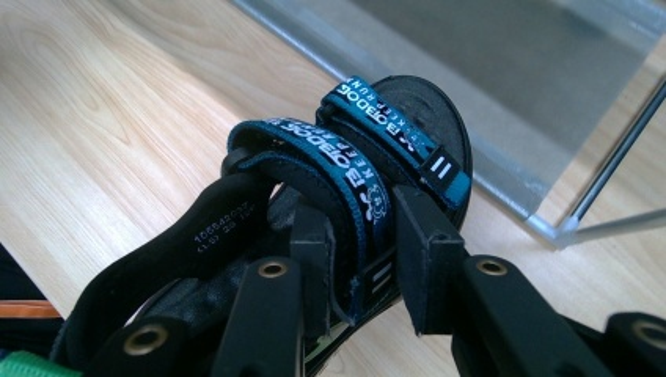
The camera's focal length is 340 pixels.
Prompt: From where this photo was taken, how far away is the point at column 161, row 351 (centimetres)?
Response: Roughly 5 cm.

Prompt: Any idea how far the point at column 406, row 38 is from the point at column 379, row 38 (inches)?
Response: Roughly 1 in.

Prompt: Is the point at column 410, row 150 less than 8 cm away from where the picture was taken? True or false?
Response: False.

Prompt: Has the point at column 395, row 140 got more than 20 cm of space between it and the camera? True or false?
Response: False.

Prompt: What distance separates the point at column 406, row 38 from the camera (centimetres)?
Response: Roughly 33 cm.

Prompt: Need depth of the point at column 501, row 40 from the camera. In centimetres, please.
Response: Roughly 33 cm.

